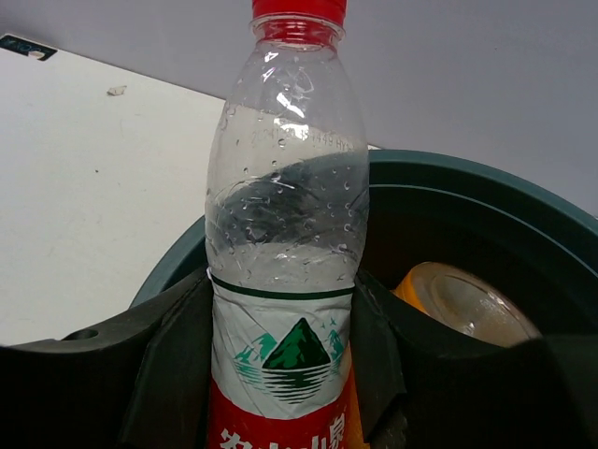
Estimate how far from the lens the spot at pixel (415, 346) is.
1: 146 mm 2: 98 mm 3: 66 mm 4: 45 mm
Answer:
3: 66 mm
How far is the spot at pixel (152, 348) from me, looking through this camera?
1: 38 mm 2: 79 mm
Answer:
2: 79 mm
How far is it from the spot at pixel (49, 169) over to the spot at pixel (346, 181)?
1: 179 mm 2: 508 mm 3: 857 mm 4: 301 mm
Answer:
2: 508 mm
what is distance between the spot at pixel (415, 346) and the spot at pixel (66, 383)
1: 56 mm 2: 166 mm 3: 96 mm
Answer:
1: 56 mm
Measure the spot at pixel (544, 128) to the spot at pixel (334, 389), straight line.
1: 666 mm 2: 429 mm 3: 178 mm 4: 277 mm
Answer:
2: 429 mm
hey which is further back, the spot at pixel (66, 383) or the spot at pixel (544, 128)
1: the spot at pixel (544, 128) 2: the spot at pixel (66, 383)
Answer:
1: the spot at pixel (544, 128)
